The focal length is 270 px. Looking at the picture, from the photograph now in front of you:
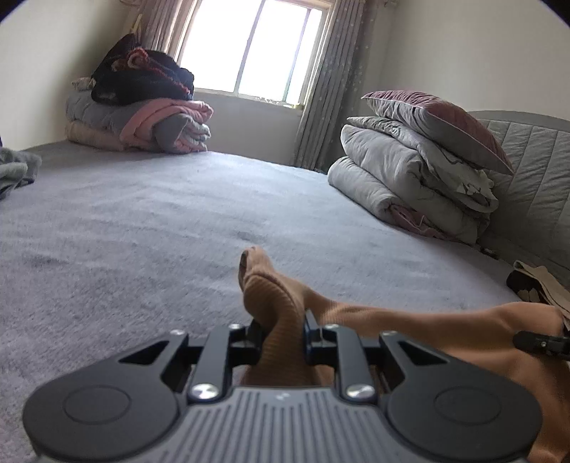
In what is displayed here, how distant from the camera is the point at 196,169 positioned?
814 mm

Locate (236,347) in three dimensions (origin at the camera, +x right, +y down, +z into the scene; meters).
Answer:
(-0.018, 0.037, 0.095)

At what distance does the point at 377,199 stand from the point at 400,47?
84.70 inches

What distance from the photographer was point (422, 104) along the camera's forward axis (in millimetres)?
578

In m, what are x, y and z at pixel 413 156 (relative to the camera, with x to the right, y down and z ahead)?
(0.375, -0.269, 0.664)

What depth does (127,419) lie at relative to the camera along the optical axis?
1.74 inches

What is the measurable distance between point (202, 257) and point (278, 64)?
2660 mm

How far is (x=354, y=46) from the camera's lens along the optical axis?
1901 millimetres

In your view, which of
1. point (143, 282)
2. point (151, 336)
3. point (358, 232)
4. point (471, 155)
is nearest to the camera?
point (151, 336)

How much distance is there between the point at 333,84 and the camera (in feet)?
6.74

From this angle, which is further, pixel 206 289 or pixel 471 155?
pixel 471 155

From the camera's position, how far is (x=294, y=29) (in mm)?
2014

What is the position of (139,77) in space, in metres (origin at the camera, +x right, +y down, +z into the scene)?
(-0.608, -0.731, 0.827)

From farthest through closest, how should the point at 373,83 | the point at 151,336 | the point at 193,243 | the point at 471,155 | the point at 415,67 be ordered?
1. the point at 373,83
2. the point at 415,67
3. the point at 471,155
4. the point at 193,243
5. the point at 151,336

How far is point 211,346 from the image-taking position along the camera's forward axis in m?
0.09

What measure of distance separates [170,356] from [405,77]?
2.44 metres

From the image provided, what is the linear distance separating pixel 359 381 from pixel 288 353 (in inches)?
2.01

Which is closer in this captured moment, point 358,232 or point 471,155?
point 358,232

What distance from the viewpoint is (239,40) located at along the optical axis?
6.611 feet

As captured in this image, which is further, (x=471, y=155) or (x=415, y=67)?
(x=415, y=67)

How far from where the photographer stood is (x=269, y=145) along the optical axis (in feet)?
7.64

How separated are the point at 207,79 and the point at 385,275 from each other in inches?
103.75

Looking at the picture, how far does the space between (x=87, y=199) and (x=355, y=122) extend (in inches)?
42.70
